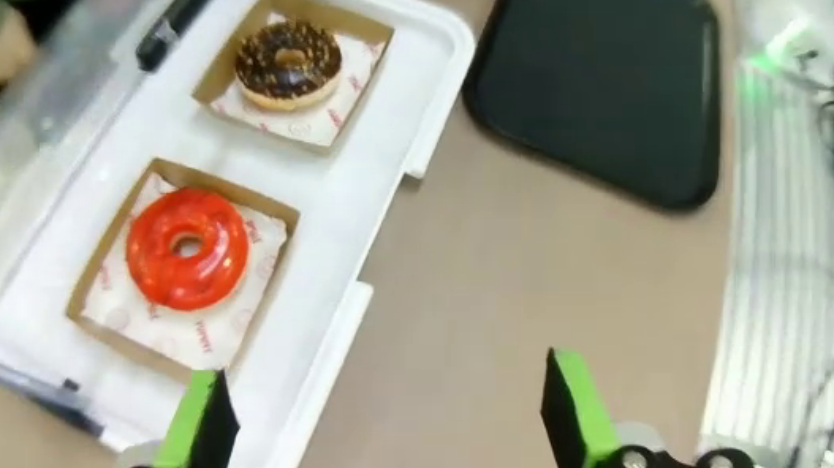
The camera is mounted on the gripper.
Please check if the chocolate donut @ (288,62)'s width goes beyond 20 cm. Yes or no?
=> no
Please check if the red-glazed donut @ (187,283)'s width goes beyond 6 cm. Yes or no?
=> yes
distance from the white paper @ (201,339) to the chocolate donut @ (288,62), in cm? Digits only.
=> 24.3
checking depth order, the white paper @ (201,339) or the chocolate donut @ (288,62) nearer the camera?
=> white paper
